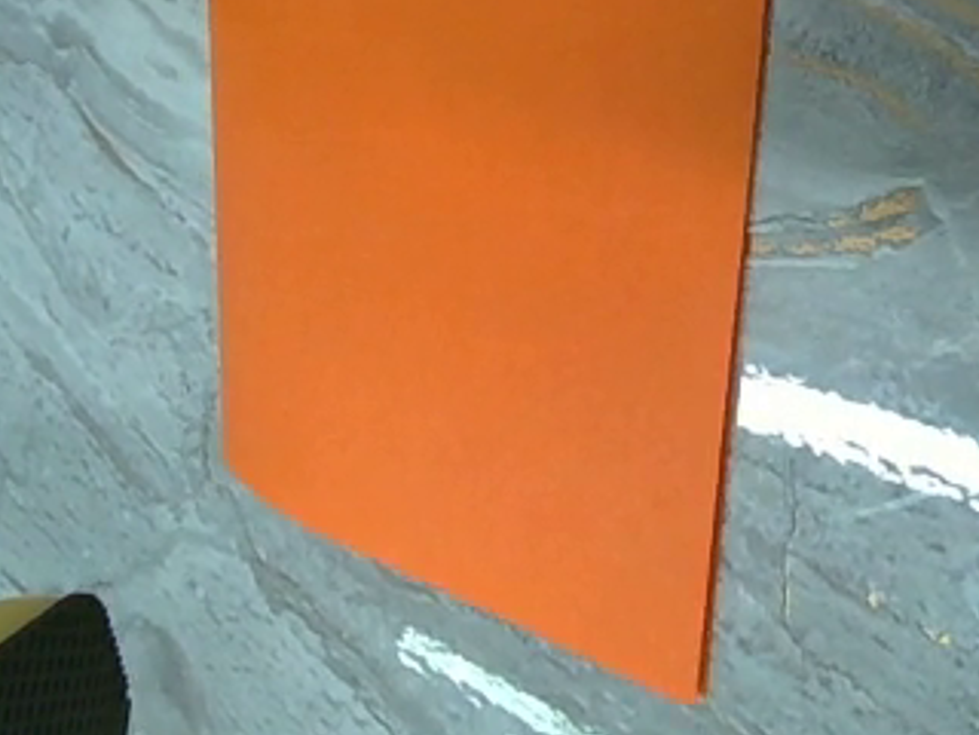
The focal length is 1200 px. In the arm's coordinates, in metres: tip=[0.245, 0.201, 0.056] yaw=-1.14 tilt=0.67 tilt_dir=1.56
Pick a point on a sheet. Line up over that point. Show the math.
Sheet: pixel (497, 68)
Where the gripper would land: (901, 456)
Offset right in the image ≈ -0.054 m
Offset up in the image ≈ 0.041 m
Image right, in the arm's axes = (cos(yaw), sin(yaw)) = (cos(-1.14), sin(-1.14)) = (0.418, -0.909)
Image up, in the arm's axes = (-sin(yaw), cos(yaw)) = (0.909, 0.418)
Move = offset right · image right + offset up · image up = -0.054 · (0.418, -0.909) + 0.041 · (0.909, 0.418) = (0.015, 0.066) m
New position = tip + move = (0.245, 0.201) + (0.015, 0.066) = (0.260, 0.267) m
Length of the move = √(0.015² + 0.066²) = 0.068 m
Lined up already (within 0.02 m)? 0.068 ≥ 0.02, so no
